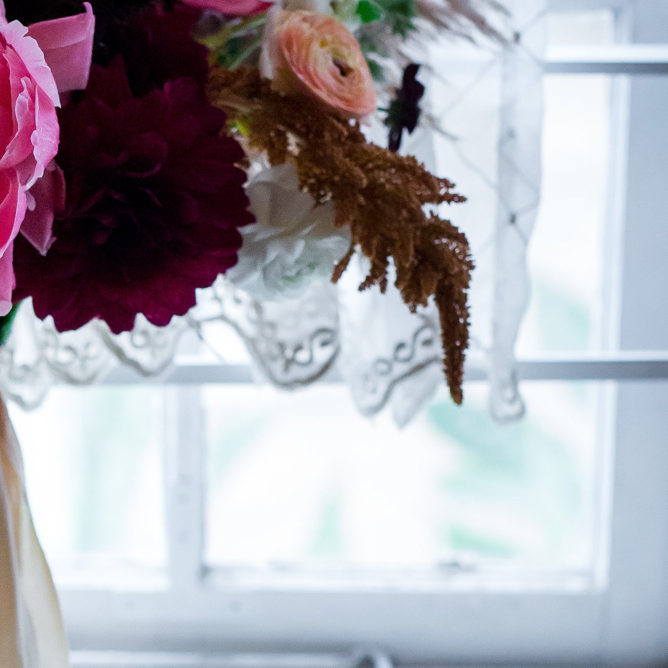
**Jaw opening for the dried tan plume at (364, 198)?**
5.9 cm

